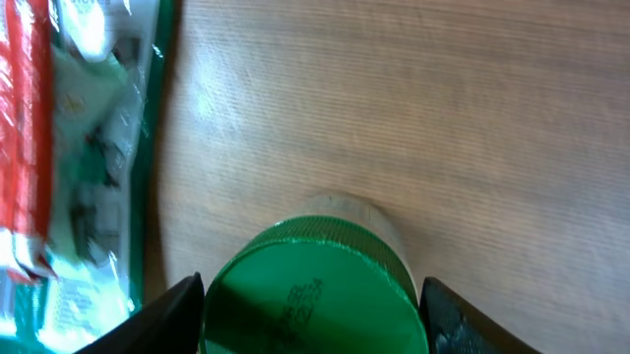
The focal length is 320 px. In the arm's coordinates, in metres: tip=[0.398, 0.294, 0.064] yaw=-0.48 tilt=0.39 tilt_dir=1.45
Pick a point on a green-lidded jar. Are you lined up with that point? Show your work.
Green-lidded jar: at (313, 291)
Where the gripper would land: (311, 293)
Offset right in the picture ≈ 0.002 m
Offset up in the picture ≈ 0.007 m
Picture right, in the arm's axes = (cos(yaw), sin(yaw)) = (cos(-0.48), sin(-0.48)) = (0.887, -0.462)
Picture up, in the arm's axes = (-sin(yaw), cos(yaw)) = (0.462, 0.887)
Move = offset right · picture right + offset up · picture up = 0.002 · (0.887, -0.462) + 0.007 · (0.462, 0.887) = (0.005, 0.005) m
Goal = tip + move = (0.398, 0.294) + (0.005, 0.005) = (0.403, 0.299) m
Distance to move = √(0.005² + 0.005²) = 0.007 m
Lined up (within 0.02 m)? 0.007 < 0.02, so yes
